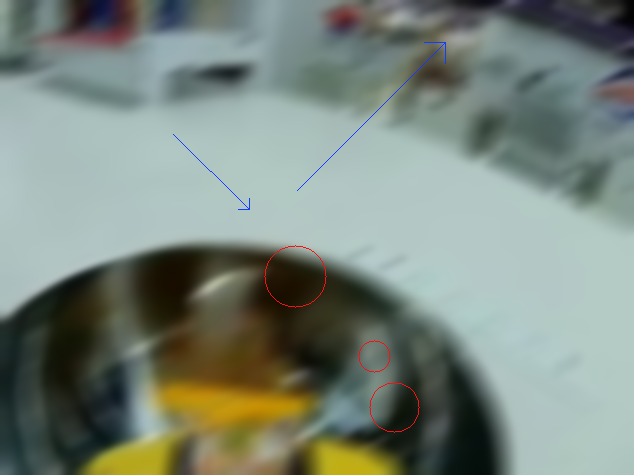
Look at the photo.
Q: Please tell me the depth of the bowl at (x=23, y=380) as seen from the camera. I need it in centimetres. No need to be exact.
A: In camera coordinates, the bowl at (x=23, y=380) has a depth of 12cm.
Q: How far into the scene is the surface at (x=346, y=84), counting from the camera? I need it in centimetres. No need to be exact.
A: Along the camera's viewing axis, the surface at (x=346, y=84) is 269cm out.
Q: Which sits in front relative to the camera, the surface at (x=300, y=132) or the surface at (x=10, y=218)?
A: Of the surface at (x=300, y=132) and the surface at (x=10, y=218), the one in front from the camera's view is the surface at (x=10, y=218).
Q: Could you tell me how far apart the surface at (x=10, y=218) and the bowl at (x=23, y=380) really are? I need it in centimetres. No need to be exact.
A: Measured point to point, the surface at (x=10, y=218) and the bowl at (x=23, y=380) are 32cm apart.
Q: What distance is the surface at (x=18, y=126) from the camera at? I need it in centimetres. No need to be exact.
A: The estimated depth of the surface at (x=18, y=126) from the camera is 62cm.
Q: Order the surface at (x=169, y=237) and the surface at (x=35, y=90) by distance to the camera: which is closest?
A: In the comparison between the surface at (x=169, y=237) and the surface at (x=35, y=90), the closer to the camera is the surface at (x=169, y=237).
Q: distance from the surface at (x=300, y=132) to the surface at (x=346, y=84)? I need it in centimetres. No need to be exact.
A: The distance from the surface at (x=300, y=132) to the surface at (x=346, y=84) is 213cm.
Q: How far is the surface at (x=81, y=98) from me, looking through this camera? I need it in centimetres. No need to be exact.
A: The surface at (x=81, y=98) has a depth from the camera of 86cm.
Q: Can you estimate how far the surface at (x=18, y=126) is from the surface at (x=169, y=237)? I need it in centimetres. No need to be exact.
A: The surface at (x=18, y=126) lies at a distance from the surface at (x=169, y=237) of about 57cm.
